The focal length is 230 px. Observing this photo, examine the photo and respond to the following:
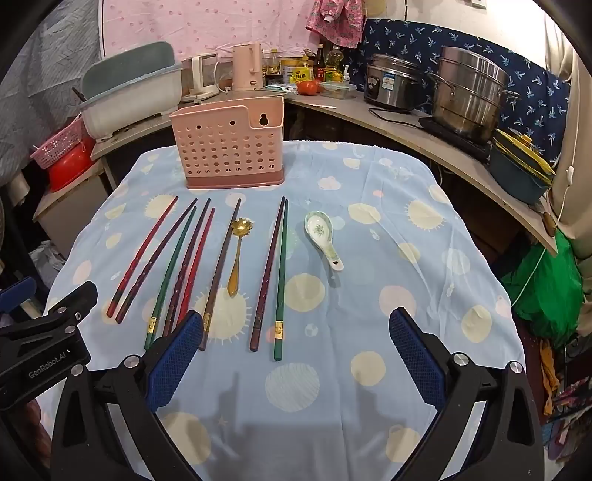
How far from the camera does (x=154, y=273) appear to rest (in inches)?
10.18

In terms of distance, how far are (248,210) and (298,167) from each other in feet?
0.51

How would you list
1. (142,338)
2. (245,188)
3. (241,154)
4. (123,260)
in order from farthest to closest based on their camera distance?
(245,188) → (241,154) → (123,260) → (142,338)

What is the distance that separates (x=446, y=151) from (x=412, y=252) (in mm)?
493

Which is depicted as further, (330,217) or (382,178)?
(382,178)

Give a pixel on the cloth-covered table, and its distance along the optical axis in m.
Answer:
(370, 229), 0.315 m

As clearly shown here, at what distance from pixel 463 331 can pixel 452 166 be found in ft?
1.55

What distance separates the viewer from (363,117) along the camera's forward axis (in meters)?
0.68

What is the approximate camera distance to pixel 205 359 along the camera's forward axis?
0.19 metres

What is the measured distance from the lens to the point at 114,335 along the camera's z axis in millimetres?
191

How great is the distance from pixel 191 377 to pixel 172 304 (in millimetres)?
88

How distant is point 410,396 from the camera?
16.5 centimetres

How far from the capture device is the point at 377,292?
248 mm

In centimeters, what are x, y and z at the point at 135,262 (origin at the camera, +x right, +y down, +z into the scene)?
(-22.9, 2.0, 26.6)

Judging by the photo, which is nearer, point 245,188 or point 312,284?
point 312,284

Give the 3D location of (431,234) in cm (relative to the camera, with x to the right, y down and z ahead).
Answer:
(20.6, -2.3, 31.1)

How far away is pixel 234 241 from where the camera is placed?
0.30 m

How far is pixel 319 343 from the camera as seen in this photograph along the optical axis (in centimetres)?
21.0
